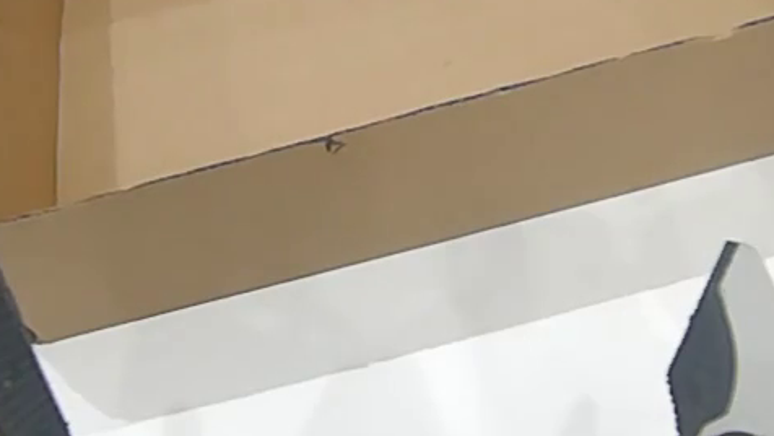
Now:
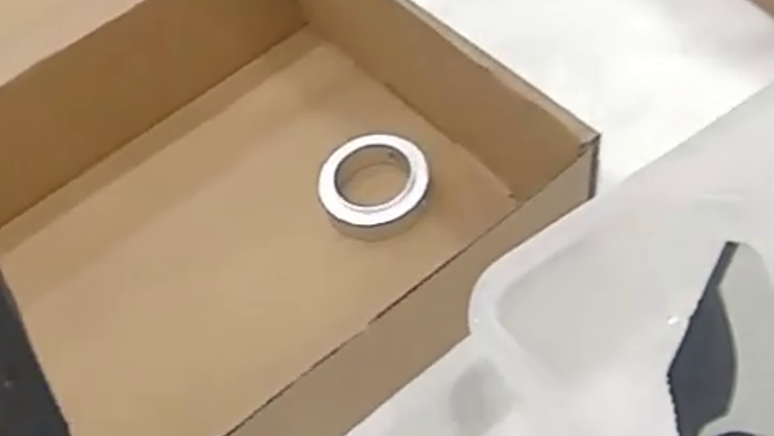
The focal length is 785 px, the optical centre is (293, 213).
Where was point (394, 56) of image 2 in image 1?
out of view
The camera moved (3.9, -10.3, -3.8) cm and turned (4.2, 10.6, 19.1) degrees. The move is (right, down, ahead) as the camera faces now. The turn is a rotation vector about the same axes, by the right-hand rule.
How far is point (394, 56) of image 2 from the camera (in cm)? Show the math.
In image 1: out of view, so can't triangulate
Estimated depth ≈ 37.1 cm
